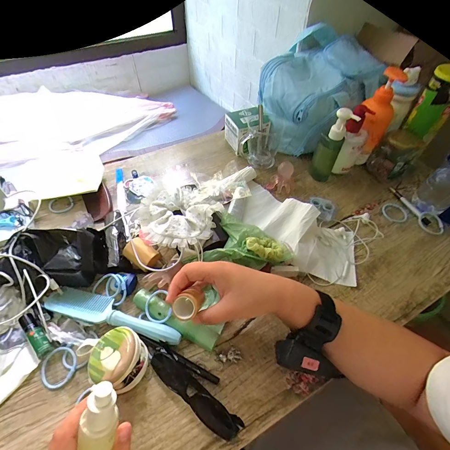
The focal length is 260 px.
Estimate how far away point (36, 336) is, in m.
0.372
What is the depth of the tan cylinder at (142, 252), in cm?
44.2
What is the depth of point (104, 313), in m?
0.386
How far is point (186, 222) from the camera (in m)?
0.452
